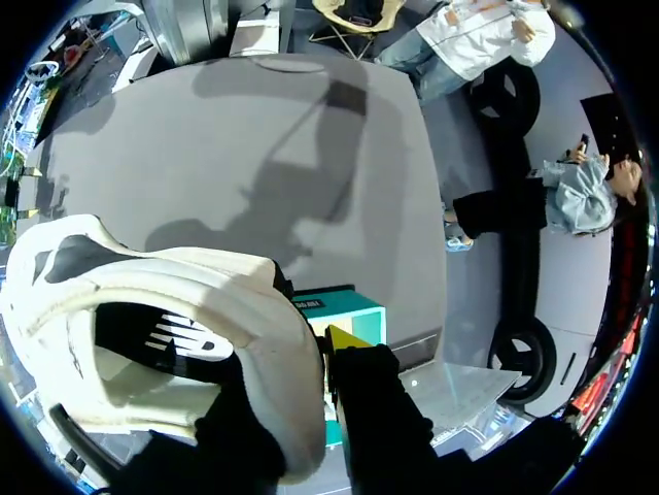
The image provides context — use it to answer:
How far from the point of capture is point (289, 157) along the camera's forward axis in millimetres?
420

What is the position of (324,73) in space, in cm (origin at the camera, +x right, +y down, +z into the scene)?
(0.7, -44.9, 43.6)

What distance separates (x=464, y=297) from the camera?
1495 mm

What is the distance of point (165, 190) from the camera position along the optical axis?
36.1 centimetres

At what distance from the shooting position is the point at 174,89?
1.145ft

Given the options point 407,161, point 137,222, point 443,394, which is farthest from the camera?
point 407,161

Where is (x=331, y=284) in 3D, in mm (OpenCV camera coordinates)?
(18, 76, 440)

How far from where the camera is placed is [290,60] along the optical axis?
0.415 m

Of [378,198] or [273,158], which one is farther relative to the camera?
[378,198]

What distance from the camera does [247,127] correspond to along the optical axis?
399mm

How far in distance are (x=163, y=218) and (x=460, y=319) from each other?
198.6cm

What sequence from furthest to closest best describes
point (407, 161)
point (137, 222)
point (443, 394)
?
point (407, 161) → point (137, 222) → point (443, 394)

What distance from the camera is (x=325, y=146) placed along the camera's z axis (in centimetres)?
43.7

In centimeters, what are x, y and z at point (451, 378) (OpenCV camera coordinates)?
(27.9, 28.5, 34.5)

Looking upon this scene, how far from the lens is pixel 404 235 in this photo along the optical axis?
480 mm

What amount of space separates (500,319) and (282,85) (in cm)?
263.4

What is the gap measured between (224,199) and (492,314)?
237.4 cm

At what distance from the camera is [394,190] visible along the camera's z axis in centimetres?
47.5

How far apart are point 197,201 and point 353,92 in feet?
1.493

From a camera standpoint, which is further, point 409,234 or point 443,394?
point 409,234

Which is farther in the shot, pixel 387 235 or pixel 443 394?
pixel 387 235

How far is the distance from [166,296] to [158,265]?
0.013 metres

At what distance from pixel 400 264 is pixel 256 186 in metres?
0.354
